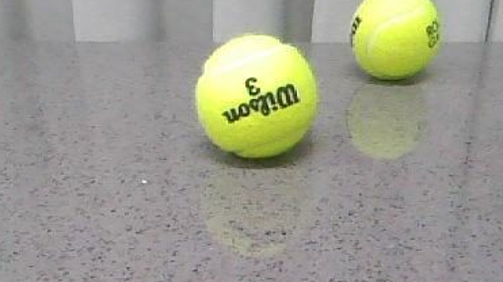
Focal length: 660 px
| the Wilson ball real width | 6.8cm |
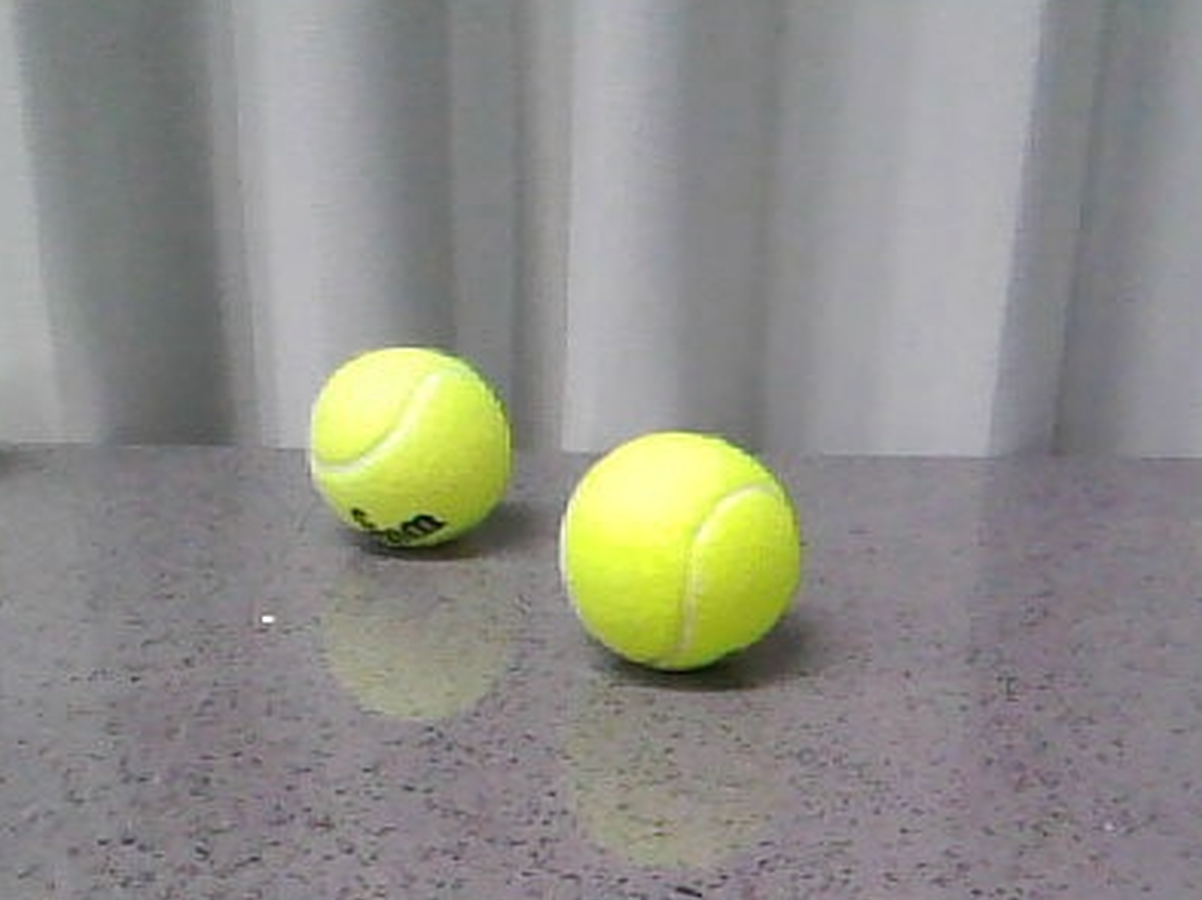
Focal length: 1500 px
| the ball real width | 6.6cm |
